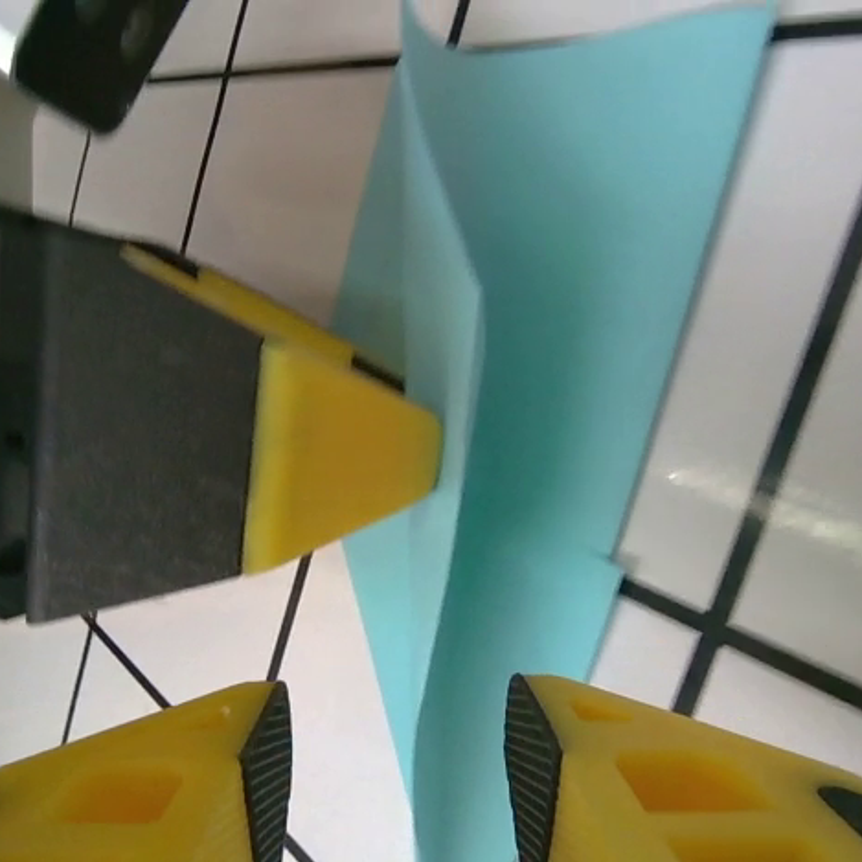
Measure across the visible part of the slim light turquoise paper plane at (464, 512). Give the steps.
Physical span ≈ 16.2 cm
Opposite edges: (401, 767), (582, 40)
Span in the image = sqrt((582 - 401)^2 + (767 - 40)^2) = 749 px
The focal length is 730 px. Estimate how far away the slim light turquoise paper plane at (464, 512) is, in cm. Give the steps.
Depth = focal length * physical span / span in the image = 730 * 16.2 / 749 = 15.8 cm
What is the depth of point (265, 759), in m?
0.08
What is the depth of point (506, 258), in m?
0.16
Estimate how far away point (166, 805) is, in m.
0.07
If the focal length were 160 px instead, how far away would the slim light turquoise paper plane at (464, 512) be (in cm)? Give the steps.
Depth = focal length * physical span / span in the image = 160 * 16.2 / 749 = 3.5 cm
